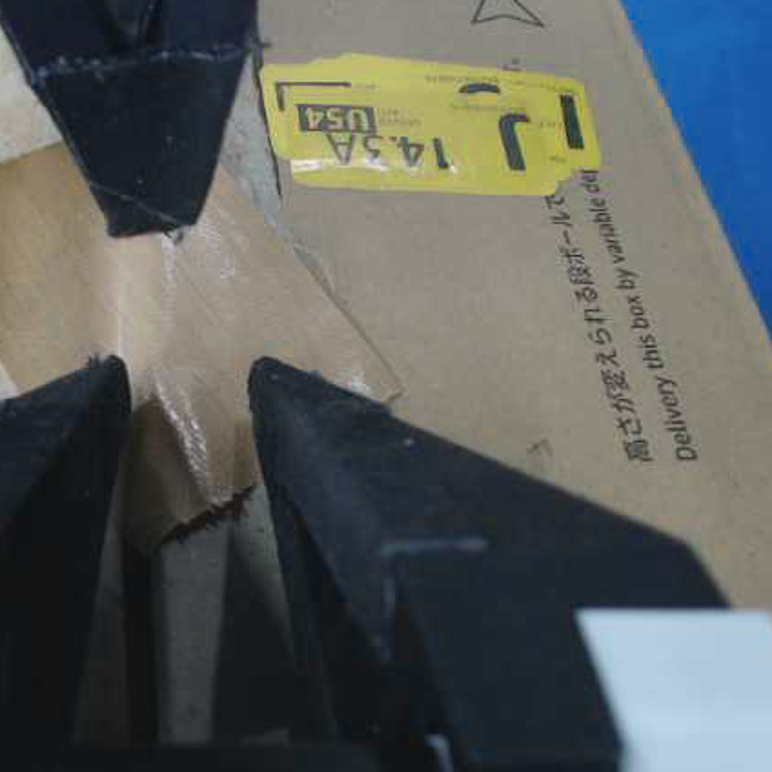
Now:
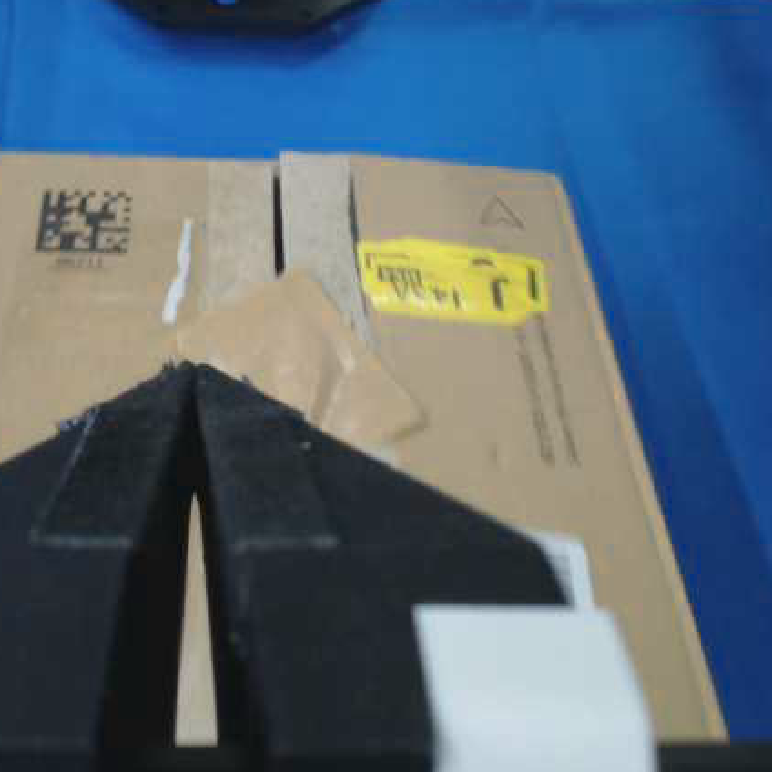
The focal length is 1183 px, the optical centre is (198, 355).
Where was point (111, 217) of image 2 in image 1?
out of view
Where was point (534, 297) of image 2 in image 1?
[576, 144]
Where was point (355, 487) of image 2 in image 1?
on the gripper
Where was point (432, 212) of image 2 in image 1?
[387, 7]
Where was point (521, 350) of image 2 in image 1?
[564, 240]
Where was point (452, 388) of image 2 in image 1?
[446, 322]
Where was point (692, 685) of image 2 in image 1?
out of view
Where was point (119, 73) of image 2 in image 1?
out of view
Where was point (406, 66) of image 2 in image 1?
out of view
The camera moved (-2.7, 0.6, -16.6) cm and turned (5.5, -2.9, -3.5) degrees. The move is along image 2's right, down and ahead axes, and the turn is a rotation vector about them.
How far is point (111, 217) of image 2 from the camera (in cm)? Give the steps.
In image 1: out of view, so can't triangulate
Estimated depth ≈ 39.2 cm
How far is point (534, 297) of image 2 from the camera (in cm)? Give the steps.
In image 1: (576, 144)
Lens distortion: small
Without the rotation = (576, 144) rotated by (-5.5, 2.9, 3.5) degrees = (647, 282)
Shift in x = 647 - 534 = 113 px
Pixels from centre = 647 - 198 = 449 px
Depth = (focal length × move right - pixels from centre × move ahead) / shift = (1183 × (-2.7) - 449 × (-16.6)) / 113 = (-3194.1 - (-7453.4)) / 113 = 4259.3 / 113 = 37.7 cm
